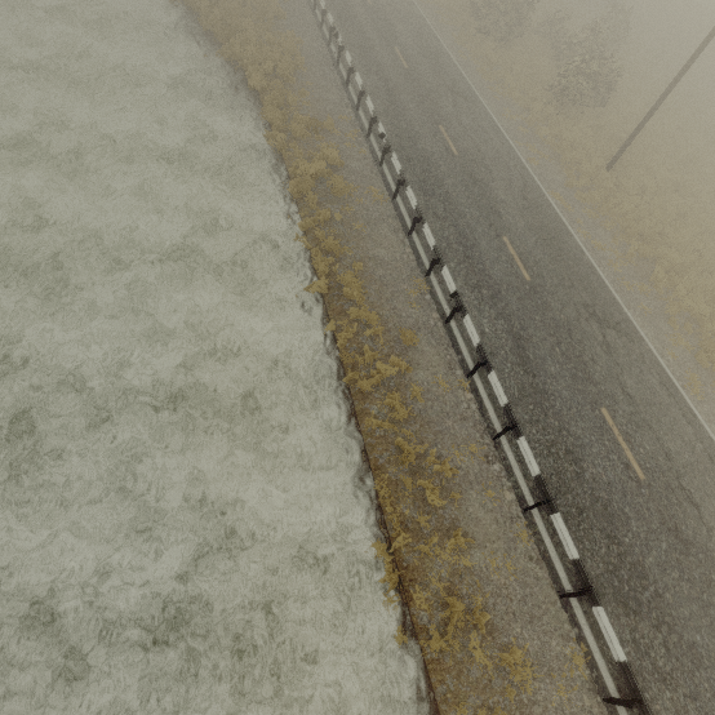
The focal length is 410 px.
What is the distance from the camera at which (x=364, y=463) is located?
10563 mm

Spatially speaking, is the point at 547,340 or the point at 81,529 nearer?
the point at 81,529

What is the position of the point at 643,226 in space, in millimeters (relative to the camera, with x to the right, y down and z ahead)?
(12815, -5834, 18282)

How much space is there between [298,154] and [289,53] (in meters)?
8.15

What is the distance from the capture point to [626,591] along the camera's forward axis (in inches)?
371

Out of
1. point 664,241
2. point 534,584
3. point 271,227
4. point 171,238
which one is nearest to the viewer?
point 534,584

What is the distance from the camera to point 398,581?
9109mm

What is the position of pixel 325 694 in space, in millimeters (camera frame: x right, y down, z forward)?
(-632, 6829, 8109)

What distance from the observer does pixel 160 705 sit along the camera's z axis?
300 inches

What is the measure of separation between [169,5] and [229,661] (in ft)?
93.3

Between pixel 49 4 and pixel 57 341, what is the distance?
62.8 feet

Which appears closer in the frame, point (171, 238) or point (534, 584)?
point (534, 584)

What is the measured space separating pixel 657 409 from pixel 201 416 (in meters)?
13.6

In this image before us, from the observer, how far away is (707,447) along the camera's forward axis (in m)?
12.3

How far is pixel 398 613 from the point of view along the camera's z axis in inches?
350

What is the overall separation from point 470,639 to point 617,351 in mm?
10340

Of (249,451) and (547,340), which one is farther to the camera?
(547,340)

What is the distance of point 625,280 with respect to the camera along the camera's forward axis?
16353mm

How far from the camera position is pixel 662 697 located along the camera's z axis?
27.4 ft

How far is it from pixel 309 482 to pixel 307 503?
0.54m

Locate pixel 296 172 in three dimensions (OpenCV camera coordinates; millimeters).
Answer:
(-2316, -7044, 16171)

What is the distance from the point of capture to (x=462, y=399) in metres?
11.9

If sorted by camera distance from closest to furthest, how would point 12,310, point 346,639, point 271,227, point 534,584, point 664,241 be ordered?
point 346,639, point 534,584, point 12,310, point 271,227, point 664,241
